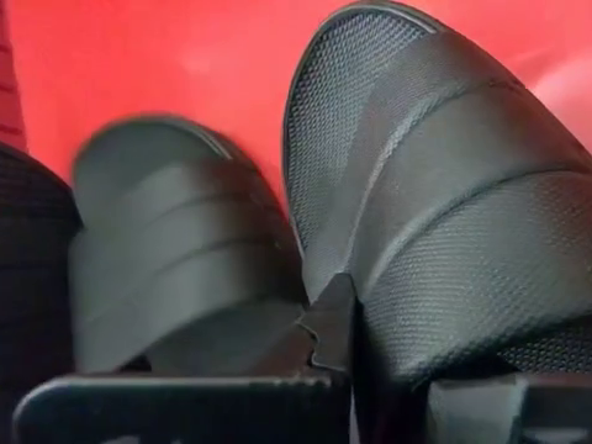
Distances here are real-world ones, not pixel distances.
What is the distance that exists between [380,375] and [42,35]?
0.327 metres

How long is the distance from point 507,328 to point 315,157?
82mm

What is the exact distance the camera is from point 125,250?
0.619 feet

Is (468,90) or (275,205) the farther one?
(275,205)

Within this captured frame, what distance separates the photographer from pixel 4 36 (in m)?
0.296

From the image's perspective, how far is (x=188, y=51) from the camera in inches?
9.18

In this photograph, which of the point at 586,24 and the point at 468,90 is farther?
the point at 586,24

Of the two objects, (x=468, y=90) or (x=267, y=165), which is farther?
(x=267, y=165)

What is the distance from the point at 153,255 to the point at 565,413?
0.169 m

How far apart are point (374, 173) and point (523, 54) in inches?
4.25

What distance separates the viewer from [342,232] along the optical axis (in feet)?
0.371

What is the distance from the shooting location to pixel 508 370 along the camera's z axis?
0.058 meters

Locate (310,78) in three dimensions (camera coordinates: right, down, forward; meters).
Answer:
(0.005, -0.044, 0.124)

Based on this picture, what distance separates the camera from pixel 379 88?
0.106 m

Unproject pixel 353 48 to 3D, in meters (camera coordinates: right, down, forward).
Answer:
(0.016, -0.049, 0.112)

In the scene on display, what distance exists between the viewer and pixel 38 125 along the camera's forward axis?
28.7cm

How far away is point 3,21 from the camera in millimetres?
298
